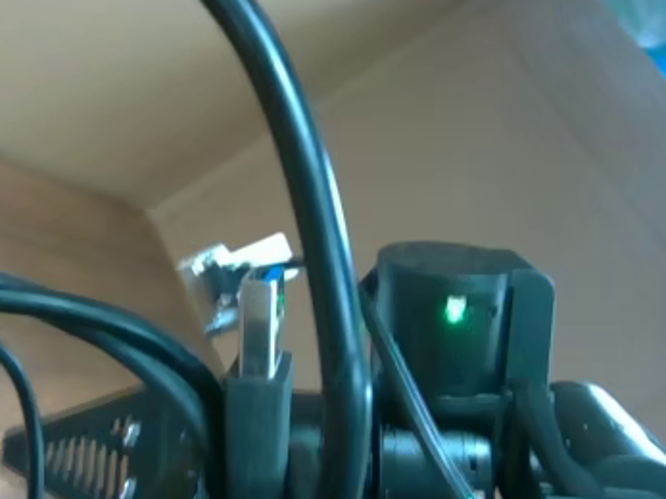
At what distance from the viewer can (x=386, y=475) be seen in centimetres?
26.2

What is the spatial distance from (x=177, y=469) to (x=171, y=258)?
103.2 cm

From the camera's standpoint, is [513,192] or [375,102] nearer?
[513,192]

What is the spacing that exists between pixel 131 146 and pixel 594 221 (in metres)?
0.68

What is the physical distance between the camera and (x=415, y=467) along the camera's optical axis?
0.859 ft

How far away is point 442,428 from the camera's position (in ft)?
0.86

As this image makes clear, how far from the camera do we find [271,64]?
2.62 inches

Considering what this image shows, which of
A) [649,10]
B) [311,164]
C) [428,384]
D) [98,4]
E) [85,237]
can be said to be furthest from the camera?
[649,10]

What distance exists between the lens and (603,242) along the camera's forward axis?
944 millimetres

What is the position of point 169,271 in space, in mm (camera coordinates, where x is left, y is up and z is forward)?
(277, -37, 1025)

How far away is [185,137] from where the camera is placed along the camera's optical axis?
939mm

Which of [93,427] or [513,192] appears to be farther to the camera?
[513,192]

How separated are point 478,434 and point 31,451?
0.599 feet

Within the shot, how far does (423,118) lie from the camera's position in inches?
40.41

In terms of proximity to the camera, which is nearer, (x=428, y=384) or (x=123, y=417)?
(x=123, y=417)

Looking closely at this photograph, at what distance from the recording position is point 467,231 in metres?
0.99

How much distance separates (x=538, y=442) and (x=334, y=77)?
2.796ft

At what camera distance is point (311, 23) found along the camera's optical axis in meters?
0.86

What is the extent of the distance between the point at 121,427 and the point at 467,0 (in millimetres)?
973

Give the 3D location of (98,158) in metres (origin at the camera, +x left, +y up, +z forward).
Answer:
(0.338, 0.132, 0.861)

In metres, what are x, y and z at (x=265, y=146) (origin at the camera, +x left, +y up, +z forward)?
(0.119, 0.177, 1.070)

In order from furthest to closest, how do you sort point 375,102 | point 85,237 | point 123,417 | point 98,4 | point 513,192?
point 375,102
point 513,192
point 85,237
point 98,4
point 123,417

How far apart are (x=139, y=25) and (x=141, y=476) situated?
1.889ft
